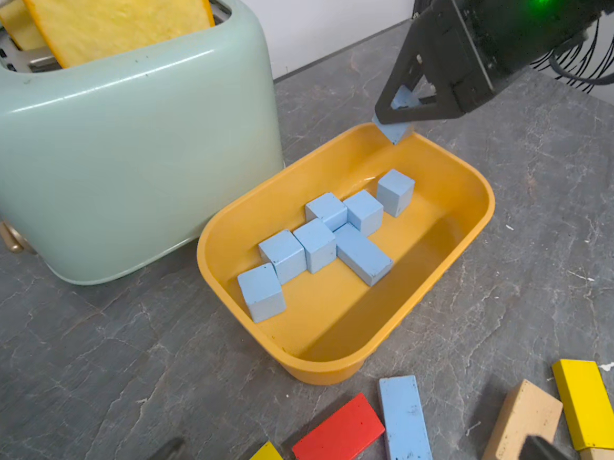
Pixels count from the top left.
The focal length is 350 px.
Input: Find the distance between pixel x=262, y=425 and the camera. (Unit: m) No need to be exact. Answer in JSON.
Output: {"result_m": 0.26}
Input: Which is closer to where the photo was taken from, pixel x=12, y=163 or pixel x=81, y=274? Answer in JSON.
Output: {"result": "pixel x=12, y=163"}
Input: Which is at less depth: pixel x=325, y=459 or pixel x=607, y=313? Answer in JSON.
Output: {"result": "pixel x=325, y=459"}
